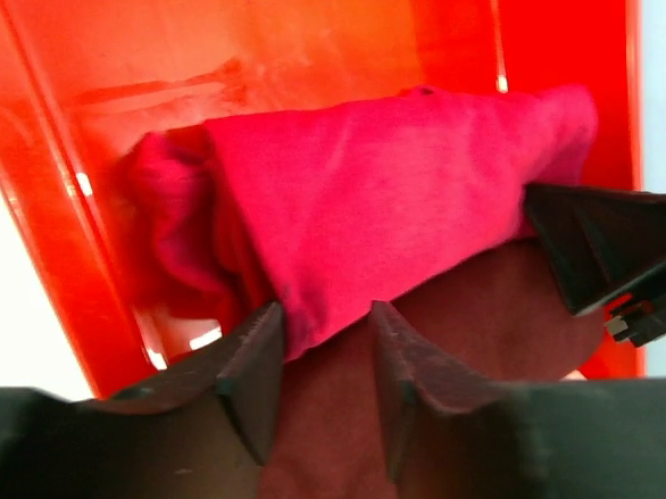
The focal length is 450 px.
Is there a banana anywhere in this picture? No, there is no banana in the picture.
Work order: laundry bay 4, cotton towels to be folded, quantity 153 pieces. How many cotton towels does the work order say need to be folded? The work order calls for 153 cotton towels to be folded.
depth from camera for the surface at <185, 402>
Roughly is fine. 7 centimeters
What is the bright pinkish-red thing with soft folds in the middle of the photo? It is a folded or bundled piece of fabric, possibly a garment.
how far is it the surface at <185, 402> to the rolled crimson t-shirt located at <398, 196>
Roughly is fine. 13 centimeters
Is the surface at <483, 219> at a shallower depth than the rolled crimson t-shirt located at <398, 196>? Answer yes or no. No
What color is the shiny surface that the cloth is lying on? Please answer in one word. Red.
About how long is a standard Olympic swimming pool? An Olympic swimming pool is 50 meters long.
